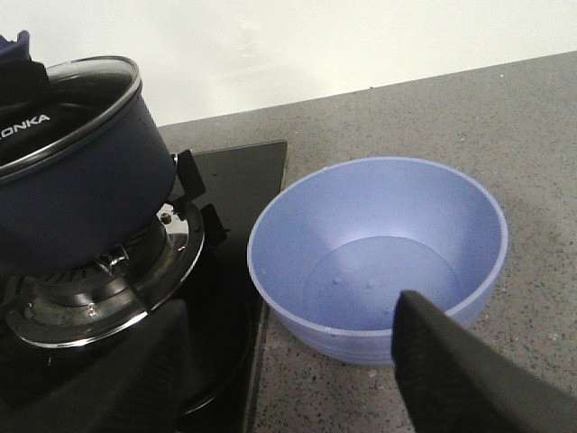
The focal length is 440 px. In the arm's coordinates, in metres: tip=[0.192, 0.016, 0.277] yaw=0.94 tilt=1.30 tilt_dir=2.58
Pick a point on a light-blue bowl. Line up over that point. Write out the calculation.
Light-blue bowl: pixel (370, 229)
Spot straight below the gripper: below the picture
Gap right in the picture ~ 0.032 m
Gap up in the picture ~ 0.180 m
Picture right, in the arm's axes = (cos(yaw), sin(yaw)) = (cos(0.94), sin(0.94)) = (0.590, 0.808)
Picture up, in the arm's axes = (-sin(yaw), cos(yaw)) = (-0.808, 0.590)
Move = gap right * picture right + gap up * picture up = 0.032 * (0.590, 0.808) + 0.180 * (-0.808, 0.590) = (-0.127, 0.132) m
New position = tip + move = (0.192, 0.016) + (-0.127, 0.132) = (0.065, 0.148) m
Length of the move = sqrt((-0.127)**2 + 0.132**2) = 0.183 m
Lined up already (within 0.02 m)? 0.183 >= 0.02, so no
